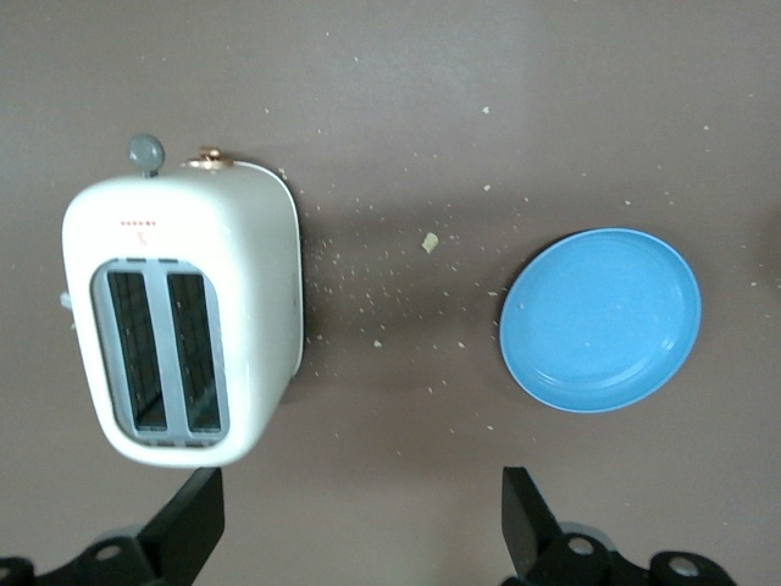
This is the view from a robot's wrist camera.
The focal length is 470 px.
Is the white toaster neither right of the centre nor in the exact middle of the photo?
A) no
B) yes
Answer:
B)
After mirroring the image top-to-bottom, is the empty blue plate at 601,320 on the right or left side?
A) left
B) right
Answer:
B)
Would the empty blue plate at 601,320 be in the half of this photo touching the neighbouring image if the neighbour went on the right?
A) no
B) yes
Answer:
B)
